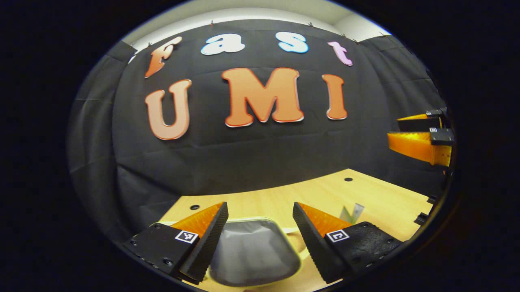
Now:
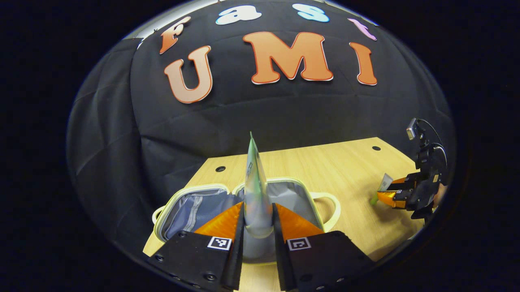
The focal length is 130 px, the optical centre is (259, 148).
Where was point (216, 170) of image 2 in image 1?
[190, 208]
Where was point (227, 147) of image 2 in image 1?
[201, 187]
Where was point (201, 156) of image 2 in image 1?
[175, 193]
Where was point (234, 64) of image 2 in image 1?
[211, 105]
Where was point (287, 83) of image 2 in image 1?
[259, 126]
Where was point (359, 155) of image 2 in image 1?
[331, 189]
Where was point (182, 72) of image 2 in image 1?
[161, 105]
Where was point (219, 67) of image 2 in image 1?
[197, 105]
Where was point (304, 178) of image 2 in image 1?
[277, 216]
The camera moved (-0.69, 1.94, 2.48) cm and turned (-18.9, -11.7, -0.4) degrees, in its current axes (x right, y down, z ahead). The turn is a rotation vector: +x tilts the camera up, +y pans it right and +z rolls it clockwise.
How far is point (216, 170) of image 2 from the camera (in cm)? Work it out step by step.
Same point in image 1: (190, 208)
Lens distortion: too large to triangulate
Depth by eye ≈ 65.9 cm
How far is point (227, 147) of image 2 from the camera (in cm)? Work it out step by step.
Same point in image 1: (201, 187)
Lens distortion: too large to triangulate
Depth by eye ≈ 71.8 cm
